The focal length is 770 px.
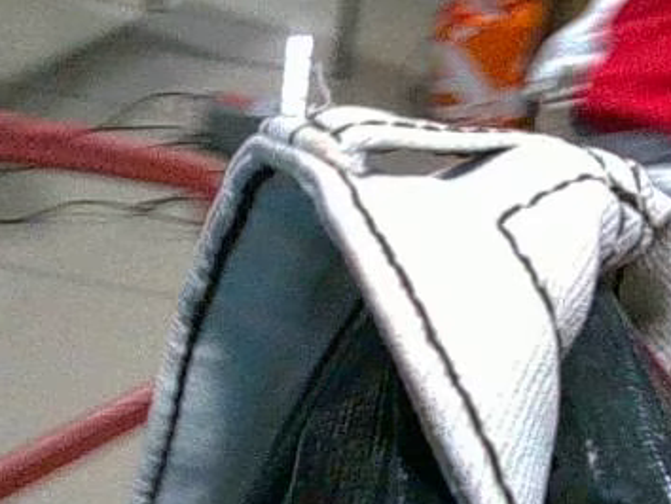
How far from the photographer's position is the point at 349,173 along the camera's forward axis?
0.212ft

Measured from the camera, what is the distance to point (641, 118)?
351 mm

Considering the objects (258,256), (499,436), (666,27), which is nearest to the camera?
(499,436)

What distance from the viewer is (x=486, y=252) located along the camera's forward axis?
65mm

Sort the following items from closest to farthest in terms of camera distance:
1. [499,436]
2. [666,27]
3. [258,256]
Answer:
[499,436], [258,256], [666,27]

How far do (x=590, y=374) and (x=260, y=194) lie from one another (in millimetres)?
36

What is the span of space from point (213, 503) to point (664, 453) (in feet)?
0.18

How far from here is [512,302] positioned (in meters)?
0.06

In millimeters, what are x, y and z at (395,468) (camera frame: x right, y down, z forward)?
(5, 16, 57)

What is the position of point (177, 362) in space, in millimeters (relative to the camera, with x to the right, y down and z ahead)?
(-18, 13, 92)

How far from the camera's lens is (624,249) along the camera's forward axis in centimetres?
8.9

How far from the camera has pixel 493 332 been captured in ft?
0.20

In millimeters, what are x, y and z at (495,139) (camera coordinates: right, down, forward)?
(18, -13, 85)

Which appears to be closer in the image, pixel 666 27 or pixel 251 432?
pixel 251 432

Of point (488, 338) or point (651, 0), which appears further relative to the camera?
point (651, 0)

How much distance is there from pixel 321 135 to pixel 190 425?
4.3 cm

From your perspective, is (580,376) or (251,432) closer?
(580,376)

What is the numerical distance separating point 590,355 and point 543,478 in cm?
1.3

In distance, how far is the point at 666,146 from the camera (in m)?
0.35

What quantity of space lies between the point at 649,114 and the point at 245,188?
320 millimetres

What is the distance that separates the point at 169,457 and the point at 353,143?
49 mm

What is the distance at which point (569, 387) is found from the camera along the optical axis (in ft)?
0.21

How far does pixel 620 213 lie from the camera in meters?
0.09
